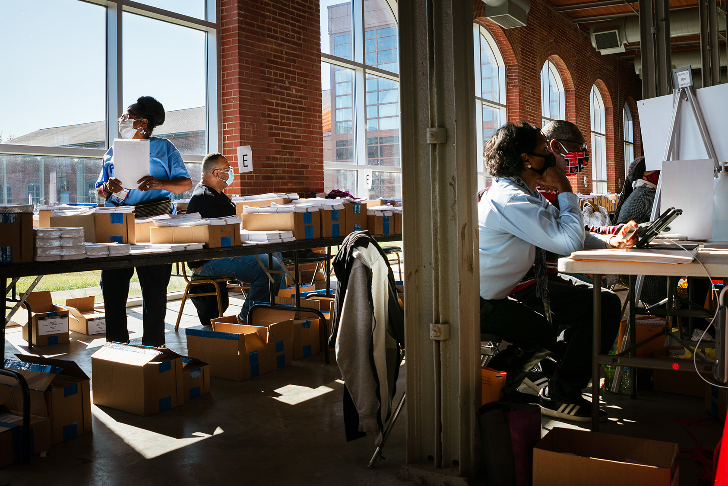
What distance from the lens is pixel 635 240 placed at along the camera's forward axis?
2378 mm

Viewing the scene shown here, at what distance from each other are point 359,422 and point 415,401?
326 mm

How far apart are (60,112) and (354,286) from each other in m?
3.74

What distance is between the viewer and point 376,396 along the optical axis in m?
2.40

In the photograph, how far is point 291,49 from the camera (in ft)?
22.0

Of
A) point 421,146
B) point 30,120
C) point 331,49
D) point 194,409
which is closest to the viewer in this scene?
point 421,146

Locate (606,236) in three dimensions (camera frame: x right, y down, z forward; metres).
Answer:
(0.98, -0.03, 2.67)

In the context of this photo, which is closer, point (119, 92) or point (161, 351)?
point (161, 351)

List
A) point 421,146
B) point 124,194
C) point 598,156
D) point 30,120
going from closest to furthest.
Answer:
1. point 421,146
2. point 124,194
3. point 30,120
4. point 598,156

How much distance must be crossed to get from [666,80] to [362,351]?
3.82 meters

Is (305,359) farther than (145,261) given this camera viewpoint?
Yes

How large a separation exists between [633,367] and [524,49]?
9.97 meters

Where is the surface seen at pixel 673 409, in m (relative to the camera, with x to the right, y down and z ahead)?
(1.36, 0.73, 2.98)

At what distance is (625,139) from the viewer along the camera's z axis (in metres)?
17.9

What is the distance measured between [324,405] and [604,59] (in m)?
15.2

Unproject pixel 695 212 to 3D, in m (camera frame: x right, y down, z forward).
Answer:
(1.32, -0.12, 2.63)

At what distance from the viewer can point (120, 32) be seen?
17.6 ft

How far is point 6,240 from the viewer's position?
250 cm

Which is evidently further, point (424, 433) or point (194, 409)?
point (194, 409)

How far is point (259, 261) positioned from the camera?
4506 millimetres

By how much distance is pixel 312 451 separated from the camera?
8.14ft

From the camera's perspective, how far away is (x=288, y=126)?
6.74m

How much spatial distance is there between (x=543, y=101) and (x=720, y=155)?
11.0 m
